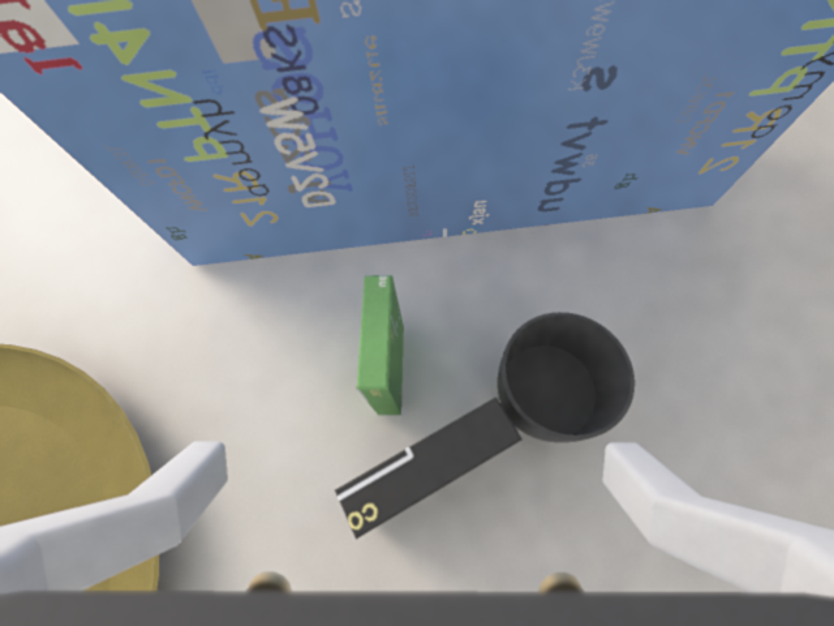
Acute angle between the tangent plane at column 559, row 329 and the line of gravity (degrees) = 3
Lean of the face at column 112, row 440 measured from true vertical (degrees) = 68
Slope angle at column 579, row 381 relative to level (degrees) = 0
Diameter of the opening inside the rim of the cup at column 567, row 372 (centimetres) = 4
